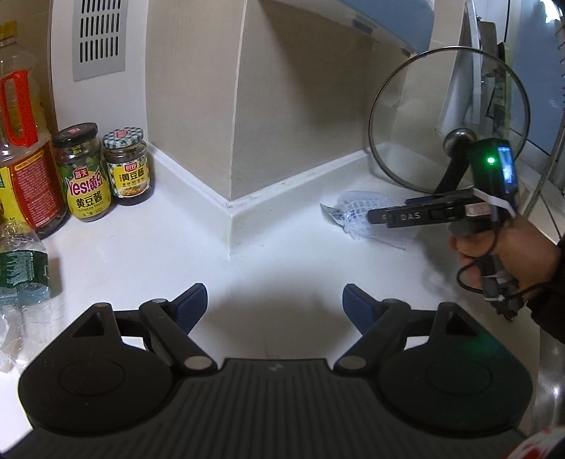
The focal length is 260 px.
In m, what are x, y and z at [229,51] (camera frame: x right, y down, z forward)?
(-0.041, -0.147, 0.189)

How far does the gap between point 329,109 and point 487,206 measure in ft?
0.740

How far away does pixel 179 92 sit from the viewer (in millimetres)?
265

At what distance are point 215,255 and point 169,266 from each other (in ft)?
0.174

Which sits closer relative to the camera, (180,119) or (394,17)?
(394,17)

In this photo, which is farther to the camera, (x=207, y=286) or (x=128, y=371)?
(x=207, y=286)

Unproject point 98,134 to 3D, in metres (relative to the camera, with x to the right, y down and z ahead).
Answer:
(-0.263, -0.131, 0.309)

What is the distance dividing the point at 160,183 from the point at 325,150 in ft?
0.795

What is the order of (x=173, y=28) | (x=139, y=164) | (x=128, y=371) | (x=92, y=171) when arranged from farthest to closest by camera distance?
(x=139, y=164)
(x=92, y=171)
(x=173, y=28)
(x=128, y=371)

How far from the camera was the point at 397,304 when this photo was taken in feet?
0.306

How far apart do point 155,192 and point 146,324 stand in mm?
329

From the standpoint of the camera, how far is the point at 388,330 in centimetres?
7.5

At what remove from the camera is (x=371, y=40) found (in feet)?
0.990

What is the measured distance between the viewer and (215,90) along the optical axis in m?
0.220

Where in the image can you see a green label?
(21, 272)

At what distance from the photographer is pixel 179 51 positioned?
0.238m

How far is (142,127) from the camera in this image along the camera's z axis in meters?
0.360

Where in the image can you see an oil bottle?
[21, 141]

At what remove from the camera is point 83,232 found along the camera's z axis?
0.282 m
